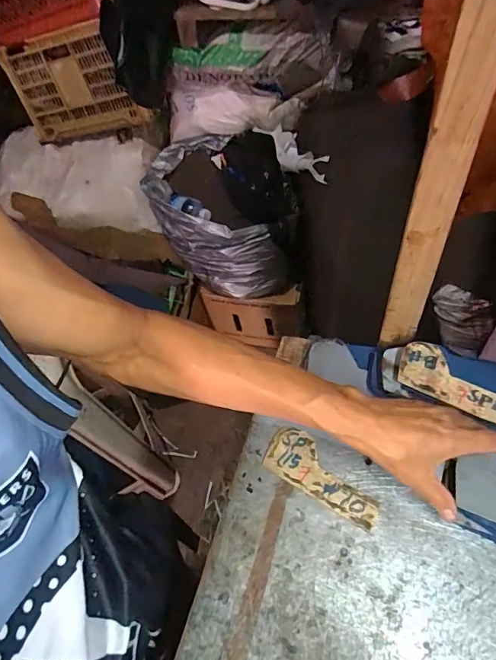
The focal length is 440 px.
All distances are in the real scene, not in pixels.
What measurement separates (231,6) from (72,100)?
63.7 cm

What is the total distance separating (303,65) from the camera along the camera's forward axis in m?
1.227

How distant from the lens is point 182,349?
1.281ft

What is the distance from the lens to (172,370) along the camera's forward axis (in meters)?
0.395

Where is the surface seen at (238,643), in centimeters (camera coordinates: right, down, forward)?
(-0.9, 28.1, 39.2)

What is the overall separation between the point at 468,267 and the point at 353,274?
0.329 metres

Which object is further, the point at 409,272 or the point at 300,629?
the point at 409,272

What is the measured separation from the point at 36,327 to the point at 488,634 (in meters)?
0.452

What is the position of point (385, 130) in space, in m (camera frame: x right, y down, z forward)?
(0.394, -0.570, 1.236)

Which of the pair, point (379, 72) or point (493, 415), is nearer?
point (493, 415)

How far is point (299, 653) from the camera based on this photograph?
385mm

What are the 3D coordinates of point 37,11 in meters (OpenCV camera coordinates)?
(-0.639, -0.968, 1.329)

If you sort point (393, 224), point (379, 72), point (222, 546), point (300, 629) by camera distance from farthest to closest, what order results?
point (379, 72) > point (393, 224) > point (222, 546) > point (300, 629)

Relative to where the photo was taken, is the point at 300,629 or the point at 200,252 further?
the point at 200,252

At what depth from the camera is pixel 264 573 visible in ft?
1.383

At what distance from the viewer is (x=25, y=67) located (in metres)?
1.455

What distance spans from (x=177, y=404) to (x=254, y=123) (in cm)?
99.0

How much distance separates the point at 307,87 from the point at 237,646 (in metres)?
1.341

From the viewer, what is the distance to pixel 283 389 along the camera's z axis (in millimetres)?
394

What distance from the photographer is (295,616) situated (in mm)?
400

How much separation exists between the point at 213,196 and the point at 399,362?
99.7 cm

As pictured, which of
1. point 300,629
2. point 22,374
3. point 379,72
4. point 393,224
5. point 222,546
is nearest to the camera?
point 22,374

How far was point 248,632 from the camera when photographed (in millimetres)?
396
